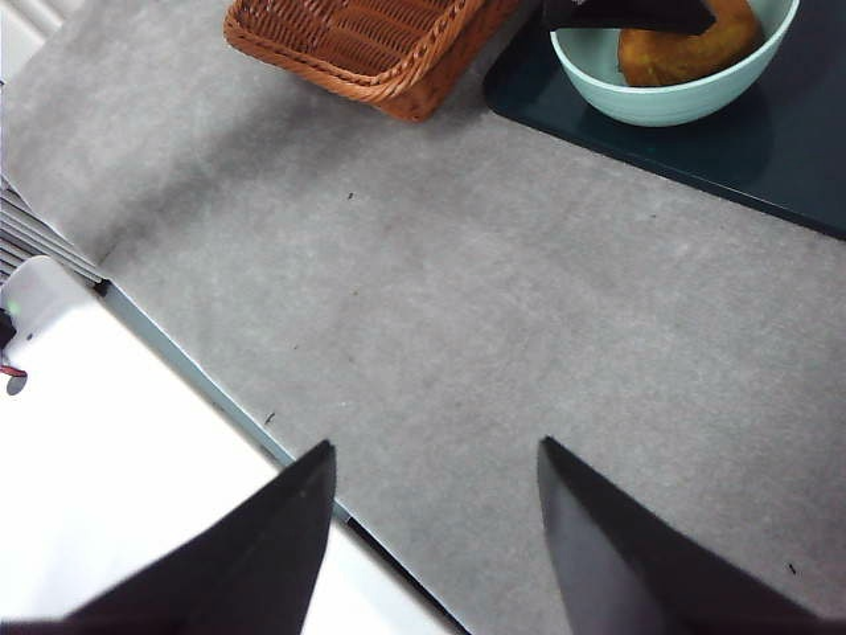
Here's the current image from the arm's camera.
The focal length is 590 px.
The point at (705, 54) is 1.7 in above the table.
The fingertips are 7.1 in off the table.
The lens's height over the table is 11.7 in.
